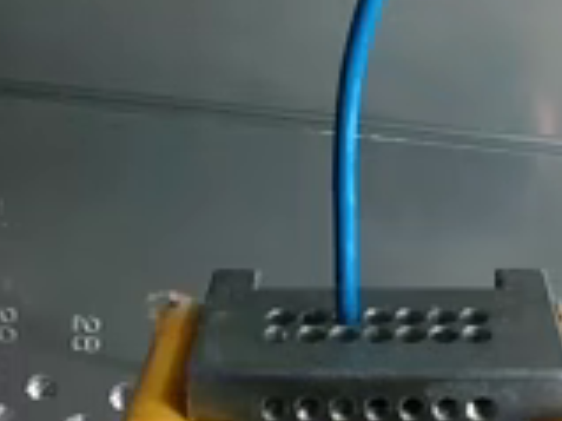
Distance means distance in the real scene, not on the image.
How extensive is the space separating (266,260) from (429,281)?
0.037m

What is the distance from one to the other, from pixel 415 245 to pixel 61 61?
0.086m

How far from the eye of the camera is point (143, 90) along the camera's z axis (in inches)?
9.16

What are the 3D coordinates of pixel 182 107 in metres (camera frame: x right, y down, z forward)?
(-0.021, -0.022, 0.232)

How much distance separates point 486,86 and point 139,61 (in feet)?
0.244

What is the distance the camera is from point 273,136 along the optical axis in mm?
230

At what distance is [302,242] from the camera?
236 millimetres

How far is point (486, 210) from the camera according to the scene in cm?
22.6

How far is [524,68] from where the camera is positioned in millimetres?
217

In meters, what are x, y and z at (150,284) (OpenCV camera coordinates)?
(-0.030, 0.017, 0.245)

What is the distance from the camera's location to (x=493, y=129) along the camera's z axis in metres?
0.221

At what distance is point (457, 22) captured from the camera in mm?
217

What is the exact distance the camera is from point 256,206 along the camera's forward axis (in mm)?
235

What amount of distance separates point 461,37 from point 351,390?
11.9 cm

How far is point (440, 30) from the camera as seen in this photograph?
0.218 meters

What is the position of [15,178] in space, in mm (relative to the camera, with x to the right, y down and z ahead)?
(-59, -7, 243)

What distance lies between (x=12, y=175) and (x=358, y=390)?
147mm
